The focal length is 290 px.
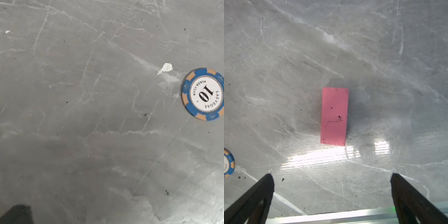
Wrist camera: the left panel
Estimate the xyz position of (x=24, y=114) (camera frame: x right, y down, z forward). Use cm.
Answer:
(-6.1, -0.1, 23.6)

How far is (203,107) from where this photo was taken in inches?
8.84

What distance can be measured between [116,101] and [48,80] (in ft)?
0.177

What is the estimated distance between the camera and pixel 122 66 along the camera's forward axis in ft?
0.772

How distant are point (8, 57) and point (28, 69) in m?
0.018

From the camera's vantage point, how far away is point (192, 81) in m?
0.228

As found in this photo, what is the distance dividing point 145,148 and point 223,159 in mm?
61

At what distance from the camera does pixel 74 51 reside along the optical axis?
0.239 metres

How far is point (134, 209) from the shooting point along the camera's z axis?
224mm

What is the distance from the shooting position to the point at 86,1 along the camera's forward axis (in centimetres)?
24.3

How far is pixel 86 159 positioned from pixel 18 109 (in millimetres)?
62

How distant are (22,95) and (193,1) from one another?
156 millimetres

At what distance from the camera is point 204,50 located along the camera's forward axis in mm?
233

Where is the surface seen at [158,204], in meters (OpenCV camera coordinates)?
(0.036, 0.061, 0.223)

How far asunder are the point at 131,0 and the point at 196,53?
0.071 meters

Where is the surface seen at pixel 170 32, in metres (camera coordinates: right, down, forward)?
(0.050, -0.063, 0.236)

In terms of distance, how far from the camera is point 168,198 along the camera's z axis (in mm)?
223

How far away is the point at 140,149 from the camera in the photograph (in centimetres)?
22.8
